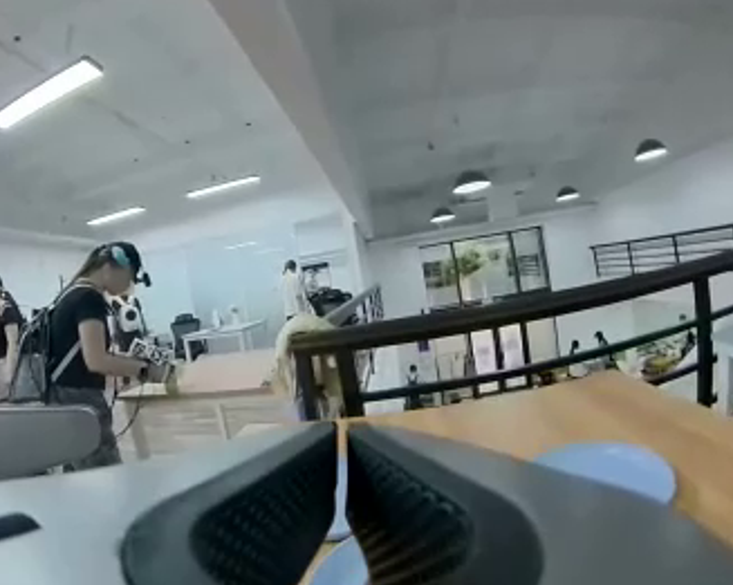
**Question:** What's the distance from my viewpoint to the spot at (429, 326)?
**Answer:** About 1.06 m

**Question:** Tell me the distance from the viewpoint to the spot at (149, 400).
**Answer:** About 1.47 m

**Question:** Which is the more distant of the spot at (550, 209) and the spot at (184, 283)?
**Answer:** The spot at (550, 209)

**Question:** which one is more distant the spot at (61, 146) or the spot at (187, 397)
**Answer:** The spot at (61, 146)

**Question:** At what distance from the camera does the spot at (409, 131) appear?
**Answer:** About 4.75 m

